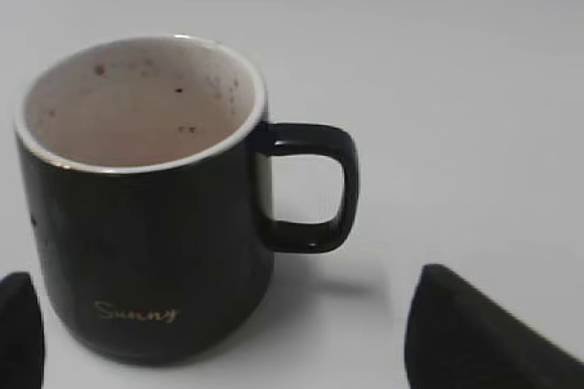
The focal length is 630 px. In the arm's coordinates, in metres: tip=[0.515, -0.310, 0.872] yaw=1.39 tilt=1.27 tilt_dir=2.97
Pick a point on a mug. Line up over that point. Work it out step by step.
Mug: pixel (145, 240)
Where the gripper would land: below the image
Offset right in the image: about -0.025 m
Offset up in the image: about 0.055 m
Image right, in the arm's axes = (cos(yaw), sin(yaw)) = (cos(1.39), sin(1.39)) = (0.180, 0.984)
Image up, in the arm's axes = (-sin(yaw), cos(yaw)) = (-0.984, 0.180)
Move = offset right * image right + offset up * image up = -0.025 * (0.180, 0.984) + 0.055 * (-0.984, 0.180) = (-0.059, -0.015) m
New position = tip + move = (0.515, -0.310) + (-0.059, -0.015) = (0.456, -0.325) m
Distance to move = sqrt((-0.059)^2 + (-0.015)^2) = 0.061 m
Lined up before the move (within 0.02 m)? 0.061 >= 0.02, so no
